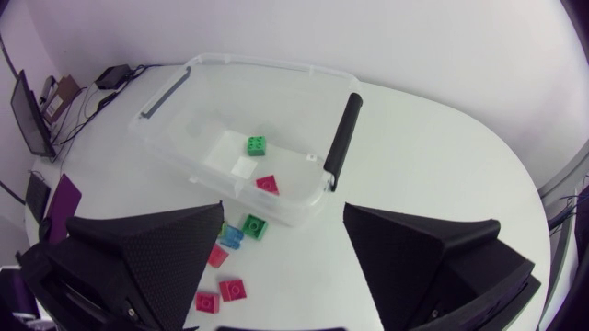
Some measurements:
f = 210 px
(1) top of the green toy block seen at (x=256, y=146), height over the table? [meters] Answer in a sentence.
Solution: The top of the green toy block seen at (x=256, y=146) is 0.023 m above the table.
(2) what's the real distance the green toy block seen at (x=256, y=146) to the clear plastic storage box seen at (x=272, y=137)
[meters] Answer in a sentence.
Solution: Between the green toy block seen at (x=256, y=146) and the clear plastic storage box seen at (x=272, y=137), the distance is 0.036 m.
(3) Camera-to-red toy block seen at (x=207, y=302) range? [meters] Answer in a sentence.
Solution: The depth of the red toy block seen at (x=207, y=302) is 0.243 m.
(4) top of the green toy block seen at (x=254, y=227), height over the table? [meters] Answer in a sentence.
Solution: Measured up from the table, the highest point of the green toy block seen at (x=254, y=227) is at 0.024 m.
